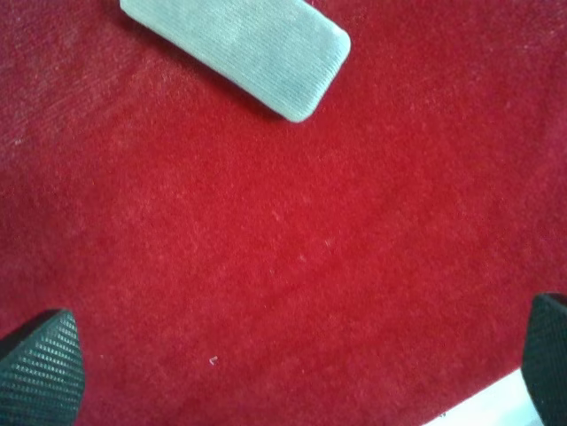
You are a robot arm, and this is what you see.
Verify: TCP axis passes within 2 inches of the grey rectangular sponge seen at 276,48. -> yes
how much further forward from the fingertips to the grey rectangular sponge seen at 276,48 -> 18.8 centimeters
